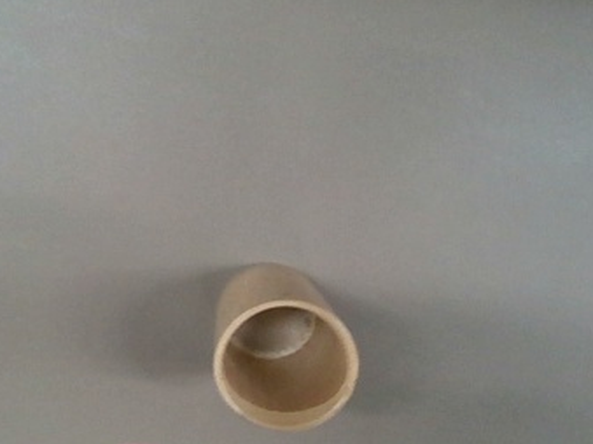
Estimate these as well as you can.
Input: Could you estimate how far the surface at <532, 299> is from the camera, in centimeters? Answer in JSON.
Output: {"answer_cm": 53.6}
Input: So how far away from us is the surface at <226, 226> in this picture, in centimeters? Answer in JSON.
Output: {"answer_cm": 50.3}
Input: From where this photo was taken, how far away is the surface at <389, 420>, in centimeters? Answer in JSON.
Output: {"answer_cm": 53.5}
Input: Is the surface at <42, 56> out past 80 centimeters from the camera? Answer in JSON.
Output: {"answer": false}
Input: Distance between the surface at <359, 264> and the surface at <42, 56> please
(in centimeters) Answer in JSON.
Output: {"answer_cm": 27.7}
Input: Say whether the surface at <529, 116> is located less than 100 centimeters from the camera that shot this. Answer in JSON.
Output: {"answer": true}
